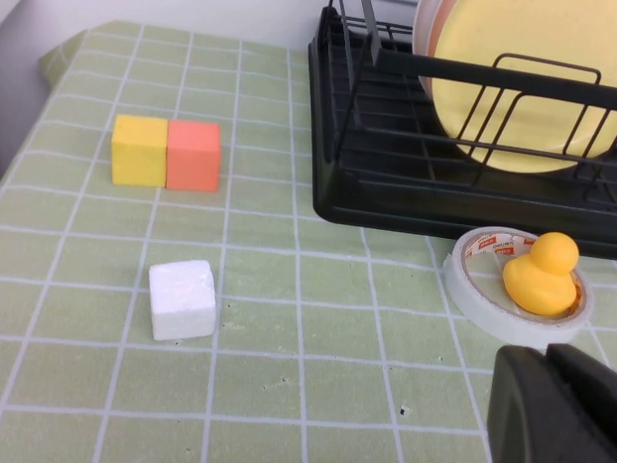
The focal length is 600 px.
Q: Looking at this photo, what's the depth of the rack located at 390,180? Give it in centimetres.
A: around 42.4 centimetres
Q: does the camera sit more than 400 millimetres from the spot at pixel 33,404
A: no
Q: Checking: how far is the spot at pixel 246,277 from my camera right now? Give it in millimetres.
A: around 380 millimetres
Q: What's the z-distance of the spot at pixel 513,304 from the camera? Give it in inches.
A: around 15.9 inches
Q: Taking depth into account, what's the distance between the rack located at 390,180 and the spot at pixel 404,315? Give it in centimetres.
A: around 10.0 centimetres
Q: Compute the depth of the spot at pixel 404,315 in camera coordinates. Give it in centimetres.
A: around 37.9 centimetres
